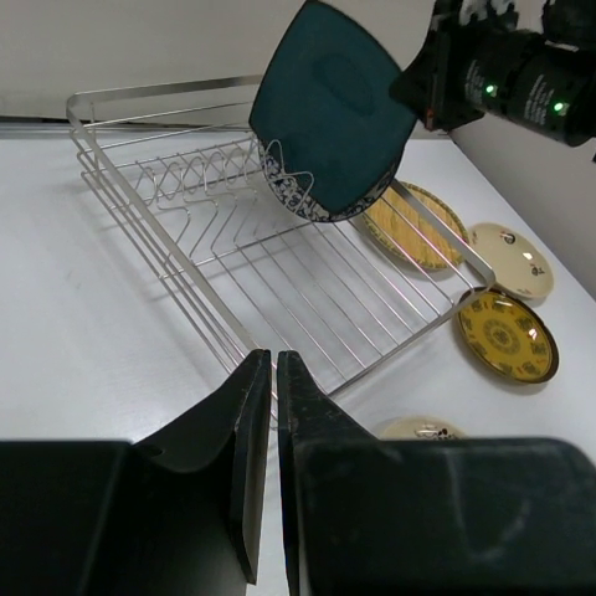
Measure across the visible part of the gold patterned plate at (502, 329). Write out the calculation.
Actual size: about 13.4 cm
Edges: (473, 302), (549, 378)
Size in the image = sqrt((549 - 473)^2 + (378 - 302)^2) = 107 px
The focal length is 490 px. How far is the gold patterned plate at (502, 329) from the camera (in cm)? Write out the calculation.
Distance from the camera = focal length * actual size / size in the image = 490 * 13.4 / 107 = 61.4 cm
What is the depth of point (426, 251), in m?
0.688
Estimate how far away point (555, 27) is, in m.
0.307
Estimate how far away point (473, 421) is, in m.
0.540
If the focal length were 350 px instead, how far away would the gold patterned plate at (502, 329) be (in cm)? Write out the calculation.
Distance from the camera = focal length * actual size / size in the image = 350 * 13.4 / 107 = 43.8 cm
